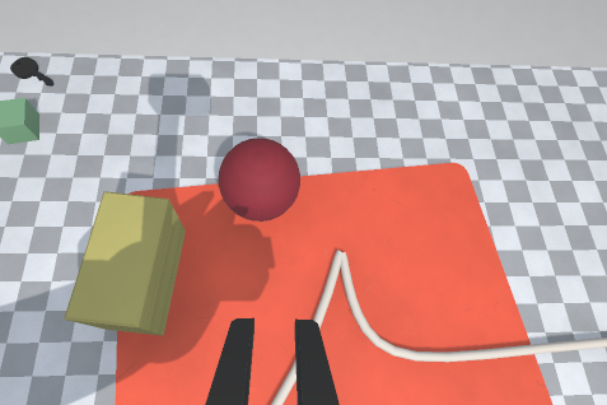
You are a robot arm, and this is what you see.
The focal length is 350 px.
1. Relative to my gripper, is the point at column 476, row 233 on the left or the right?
I'd say right.
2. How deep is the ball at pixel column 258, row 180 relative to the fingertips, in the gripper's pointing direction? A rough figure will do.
Still 13 centimetres.
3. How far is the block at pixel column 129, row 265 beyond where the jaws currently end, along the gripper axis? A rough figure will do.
It's 8 centimetres.
